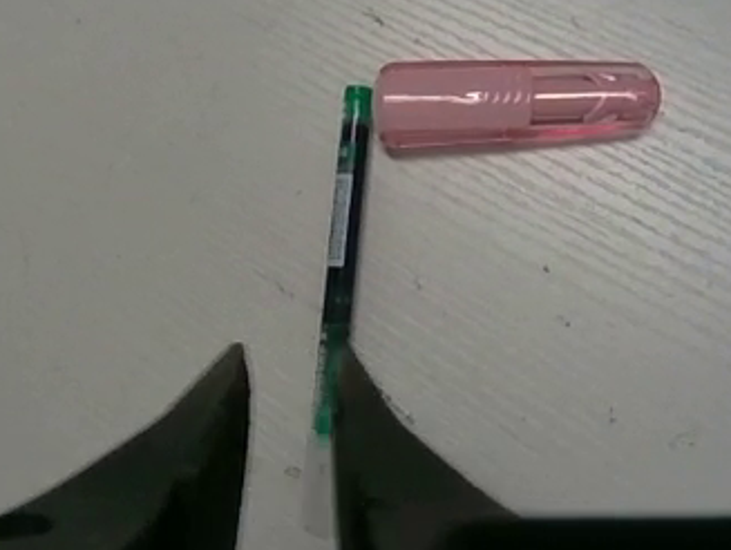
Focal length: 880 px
[request] What distance is the pink highlighter at pixel column 515, row 103 from the camera at? Not visible? Then just say "missing".
[reply] 26.5 cm.
[request] Could you estimate how far the point at column 709, row 81 is from the camera?
[reply] 26.6 cm.
[request] What's the distance from my viewpoint to the point at column 10, row 173?
[reply] 31.2 cm.
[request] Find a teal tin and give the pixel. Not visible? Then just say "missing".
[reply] missing
